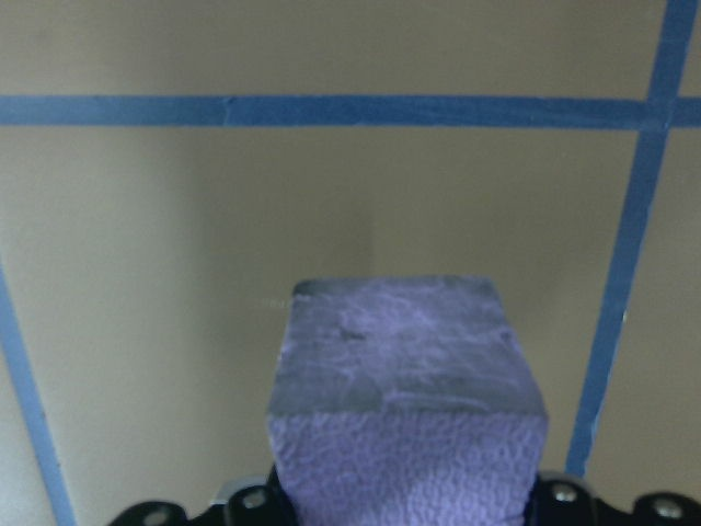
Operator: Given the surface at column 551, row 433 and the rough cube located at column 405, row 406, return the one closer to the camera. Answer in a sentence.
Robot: That's the rough cube located at column 405, row 406.
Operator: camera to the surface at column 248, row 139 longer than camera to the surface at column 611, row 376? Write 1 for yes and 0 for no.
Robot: 0
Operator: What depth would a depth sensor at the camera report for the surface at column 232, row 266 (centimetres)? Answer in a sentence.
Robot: I'd estimate 19.2 centimetres.
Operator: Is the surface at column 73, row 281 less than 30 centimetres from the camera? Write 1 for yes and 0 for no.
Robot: 1
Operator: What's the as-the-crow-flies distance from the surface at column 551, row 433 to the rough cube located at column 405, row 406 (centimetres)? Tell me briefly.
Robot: Best guess: 14.7 centimetres.
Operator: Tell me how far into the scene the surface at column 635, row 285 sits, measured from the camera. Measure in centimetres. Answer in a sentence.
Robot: Its depth is about 19.1 centimetres.
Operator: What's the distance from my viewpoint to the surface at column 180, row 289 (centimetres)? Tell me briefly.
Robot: 19.6 centimetres from the camera.
